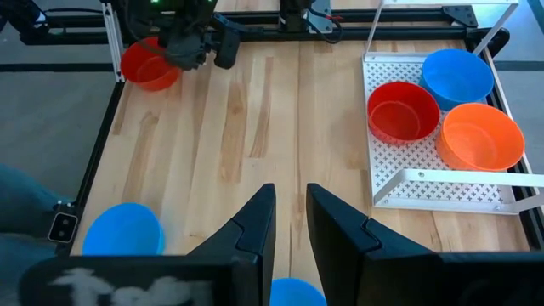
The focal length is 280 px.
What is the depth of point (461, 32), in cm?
56.8
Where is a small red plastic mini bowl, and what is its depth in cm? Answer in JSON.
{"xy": [403, 110], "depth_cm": 51.5}
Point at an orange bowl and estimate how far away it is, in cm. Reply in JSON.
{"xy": [480, 143], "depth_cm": 47.4}
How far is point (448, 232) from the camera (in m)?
0.429
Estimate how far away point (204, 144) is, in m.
0.520
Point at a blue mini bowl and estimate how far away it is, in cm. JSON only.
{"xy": [293, 292], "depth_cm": 38.8}
